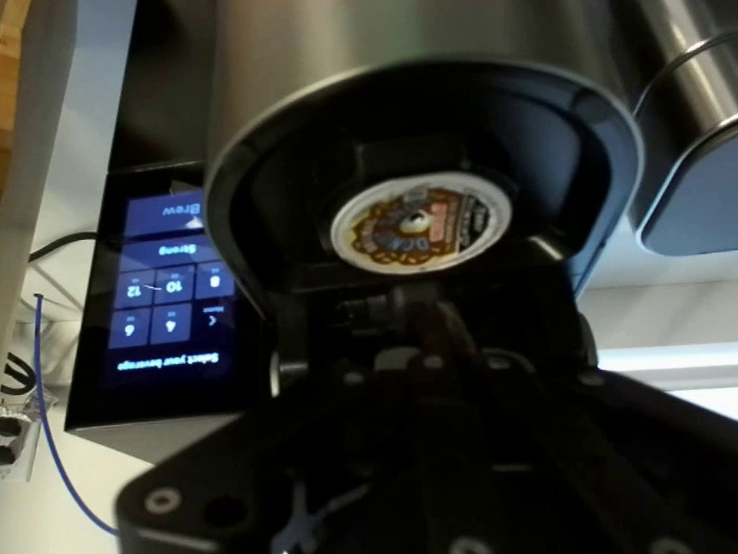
<question>how much further is the surface at [40, 68] than the surface at [175, 328] from the cam
Roughly is fine.</question>
<answer>46 millimeters</answer>
<question>Depth reading at the round coffee pod at pixel [421, 223]? Roughly is fine.</question>
<answer>168 millimeters</answer>
<question>Are the camera and the surface at [663, 103] separated by more than 100 millimeters?</question>
<answer>yes</answer>
<question>Would the lit rectangular touchscreen at pixel [170, 292] be farther from the viewpoint than the surface at [683, 268]?</question>
<answer>no</answer>
<question>is the camera less than 100 millimeters away from the surface at [16, 156]</question>
<answer>no</answer>
<question>Where along the depth axis is the surface at [716, 295], counting from the camera? Roughly is fine.</question>
<answer>950 millimeters</answer>
<question>How far does the surface at [566, 172] lie from the point of view of this shot? Roughly is fine.</question>
<answer>163 millimeters</answer>
